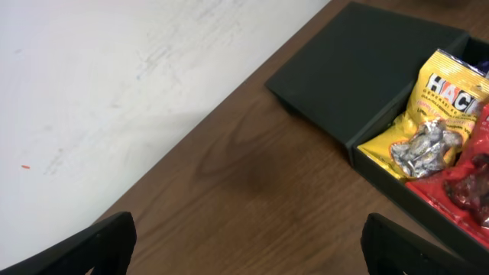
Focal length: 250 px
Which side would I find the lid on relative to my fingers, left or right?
Right.
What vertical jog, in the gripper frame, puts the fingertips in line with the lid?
Up: 1.0 centimeters.
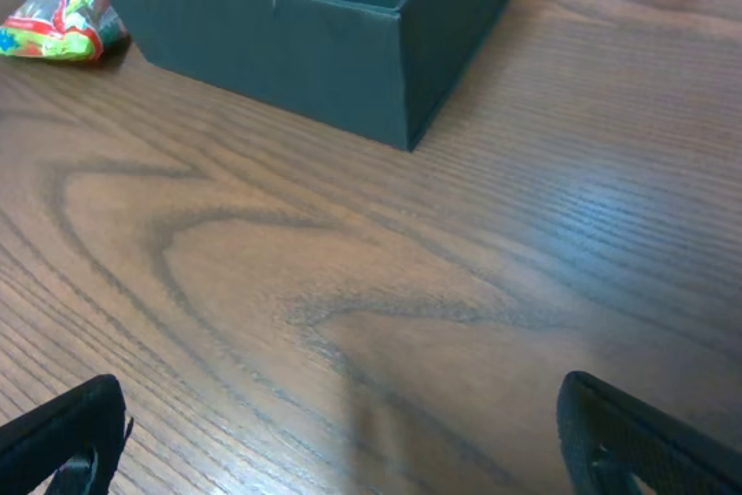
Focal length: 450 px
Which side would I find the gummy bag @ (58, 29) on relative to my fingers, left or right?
Left.
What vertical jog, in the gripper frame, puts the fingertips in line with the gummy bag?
Up: 8.0 centimeters.
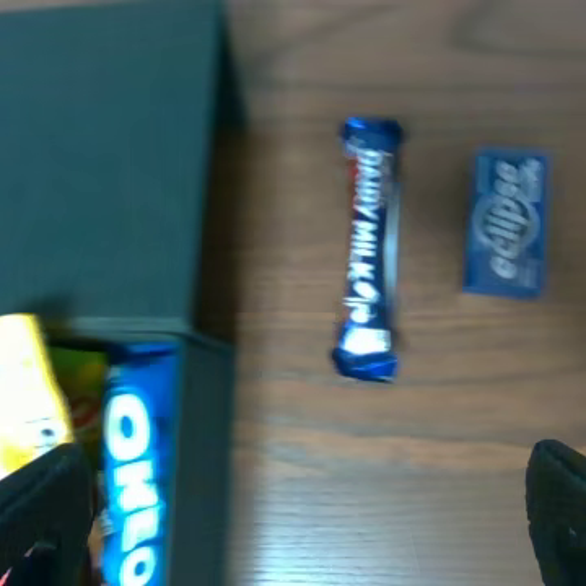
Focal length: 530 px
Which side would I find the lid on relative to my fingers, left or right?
Left.
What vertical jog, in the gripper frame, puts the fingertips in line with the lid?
Up: 0.4 centimeters.
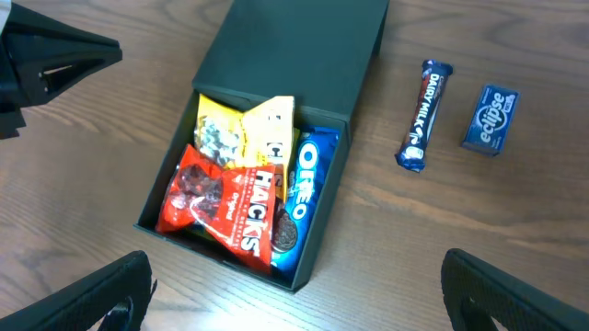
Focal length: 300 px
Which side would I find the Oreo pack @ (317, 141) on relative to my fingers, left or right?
Right.
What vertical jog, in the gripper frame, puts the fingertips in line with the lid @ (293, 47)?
Up: 5.0 centimeters.
